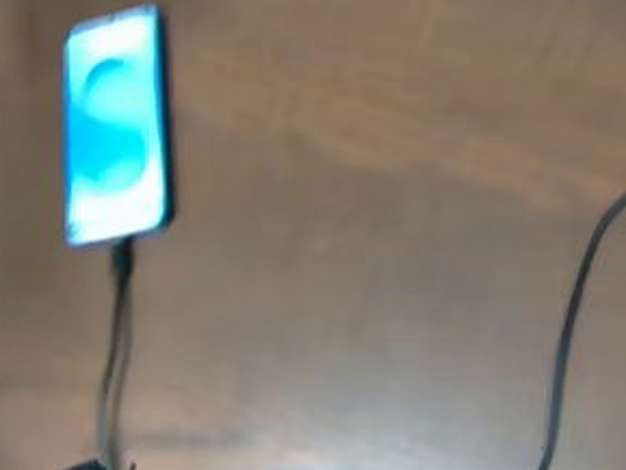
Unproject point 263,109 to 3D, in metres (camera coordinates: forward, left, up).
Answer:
(0.480, 0.030, 0.083)

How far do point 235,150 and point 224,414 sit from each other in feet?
0.556

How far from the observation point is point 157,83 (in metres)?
0.505

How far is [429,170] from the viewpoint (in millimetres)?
428

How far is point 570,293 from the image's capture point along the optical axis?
0.382 metres

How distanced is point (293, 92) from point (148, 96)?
0.101 meters

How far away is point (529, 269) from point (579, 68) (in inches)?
5.02

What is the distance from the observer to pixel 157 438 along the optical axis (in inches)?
18.09

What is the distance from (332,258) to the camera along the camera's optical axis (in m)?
0.440

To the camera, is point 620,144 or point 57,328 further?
point 57,328

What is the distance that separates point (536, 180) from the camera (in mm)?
402

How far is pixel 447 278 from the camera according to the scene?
0.411 meters

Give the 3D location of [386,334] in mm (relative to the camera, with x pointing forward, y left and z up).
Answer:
(417, -45, -59)

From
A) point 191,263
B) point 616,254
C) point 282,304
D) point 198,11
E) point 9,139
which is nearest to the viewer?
point 616,254

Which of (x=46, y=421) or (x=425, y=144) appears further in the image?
(x=46, y=421)

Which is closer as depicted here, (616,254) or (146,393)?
(616,254)

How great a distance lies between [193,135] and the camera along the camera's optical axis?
1.625 feet

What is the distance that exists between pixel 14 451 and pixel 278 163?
0.832ft

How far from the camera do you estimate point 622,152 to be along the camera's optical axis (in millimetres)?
386

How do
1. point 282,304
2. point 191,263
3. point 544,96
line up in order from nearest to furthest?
point 544,96, point 282,304, point 191,263

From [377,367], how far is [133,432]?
0.164 meters

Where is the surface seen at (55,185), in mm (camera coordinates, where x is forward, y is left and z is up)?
(528, 174, 34)

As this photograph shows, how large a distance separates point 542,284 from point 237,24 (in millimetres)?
274
